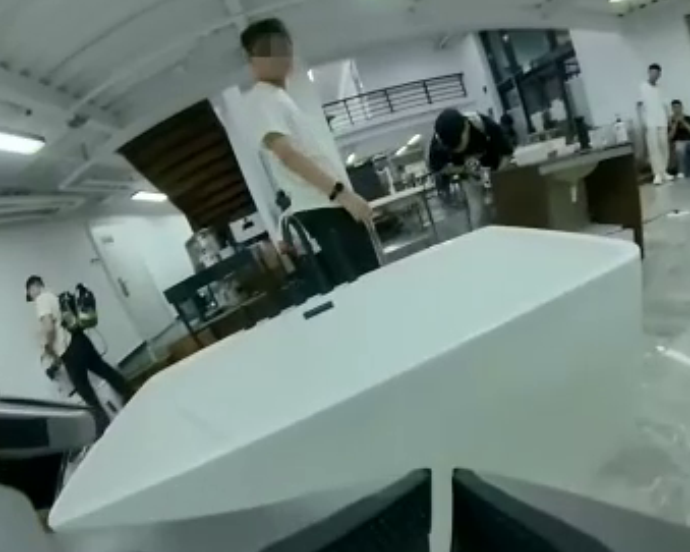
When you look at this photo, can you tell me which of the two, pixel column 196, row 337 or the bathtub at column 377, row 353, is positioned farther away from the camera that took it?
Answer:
Pixel column 196, row 337.
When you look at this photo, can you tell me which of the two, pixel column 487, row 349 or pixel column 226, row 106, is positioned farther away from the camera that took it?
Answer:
Pixel column 226, row 106.
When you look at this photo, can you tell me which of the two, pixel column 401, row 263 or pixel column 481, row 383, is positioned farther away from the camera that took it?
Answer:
Pixel column 401, row 263.
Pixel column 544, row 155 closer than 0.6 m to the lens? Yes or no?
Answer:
No.
